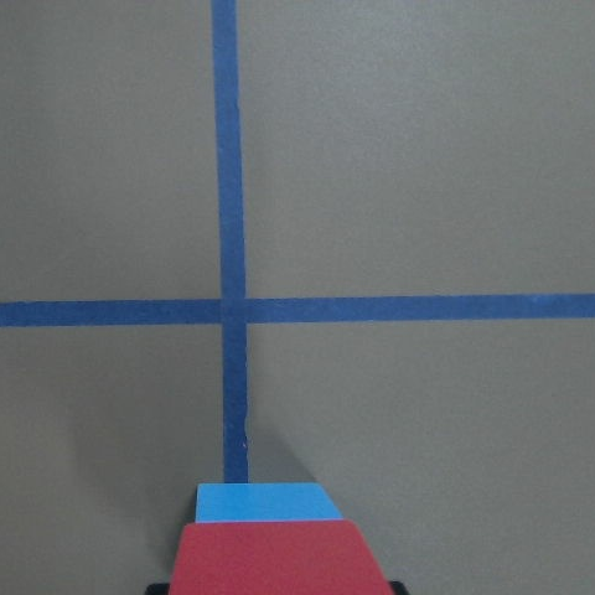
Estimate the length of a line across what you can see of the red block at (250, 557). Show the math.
Real span ≈ 5.2 cm
Edges: (177, 557), (373, 557)
Apparent span = 373 − 177 = 196 px
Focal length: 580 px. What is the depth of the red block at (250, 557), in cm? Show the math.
Depth = focal length × real span / apparent span = 580 × 5.2 / 196 = 15.4 cm
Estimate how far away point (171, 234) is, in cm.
23.3
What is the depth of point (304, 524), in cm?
17.1
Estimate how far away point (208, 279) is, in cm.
23.4
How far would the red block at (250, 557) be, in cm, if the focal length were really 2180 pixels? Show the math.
Depth = focal length × real span / apparent span = 2180 × 5.2 / 196 = 57.8 cm
